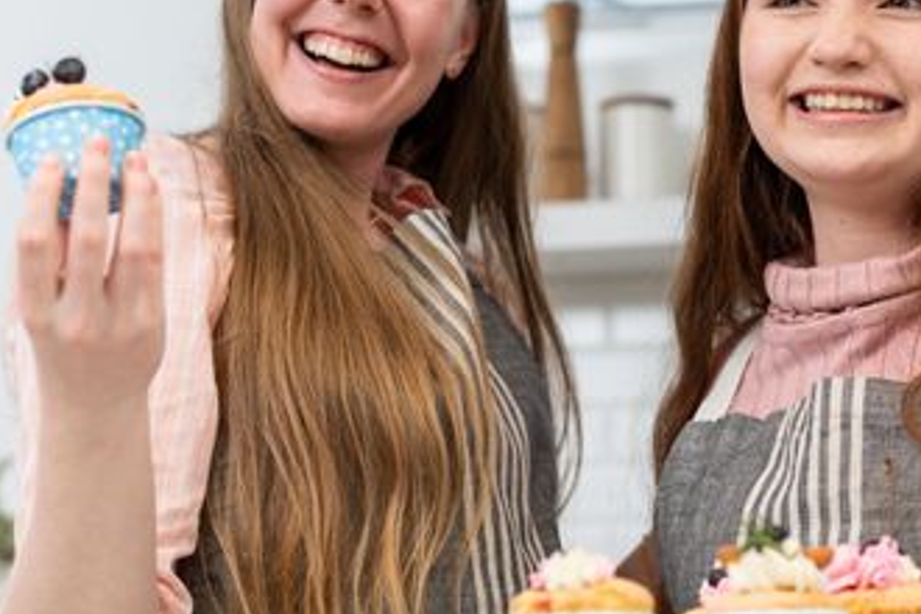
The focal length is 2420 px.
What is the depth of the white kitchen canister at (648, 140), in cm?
439.8
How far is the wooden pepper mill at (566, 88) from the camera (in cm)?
441.4
